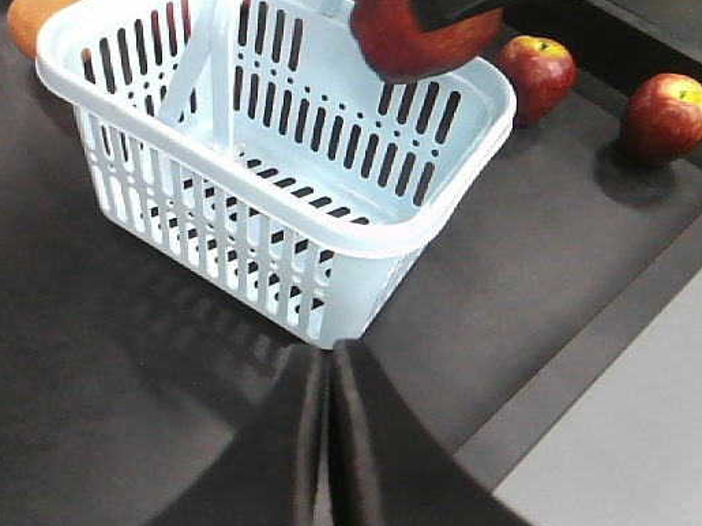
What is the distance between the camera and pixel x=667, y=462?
Close to 41.4 cm.
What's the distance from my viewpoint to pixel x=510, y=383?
45.8 cm or so.
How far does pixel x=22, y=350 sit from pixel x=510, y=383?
About 31.2 cm, straight-line.
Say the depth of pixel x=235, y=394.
It's about 41.8 cm away.
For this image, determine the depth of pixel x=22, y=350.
I'd estimate 41.1 cm.
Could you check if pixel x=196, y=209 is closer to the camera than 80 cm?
Yes
